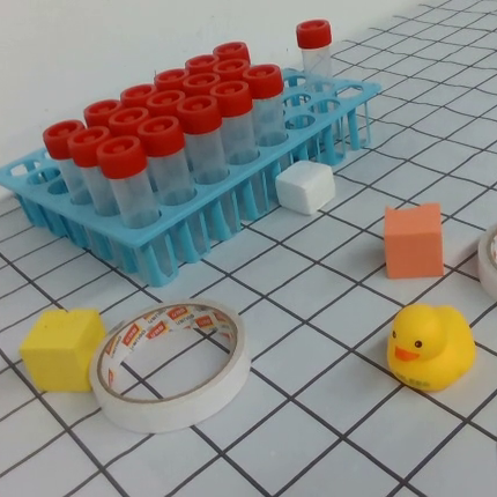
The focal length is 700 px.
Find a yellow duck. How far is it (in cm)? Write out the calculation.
Pixel: (429, 347)
Edge pixels: (386, 348), (475, 348)
Span in pixels = 475 - 386 = 89 px
Real span ≈ 5.1 cm
Distance from the camera = focal length * real span / span in pixels = 700 * 5.1 / 89 = 40.1 cm
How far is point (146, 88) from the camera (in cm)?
54.4
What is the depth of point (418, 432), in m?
0.37
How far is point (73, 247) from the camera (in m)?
0.58
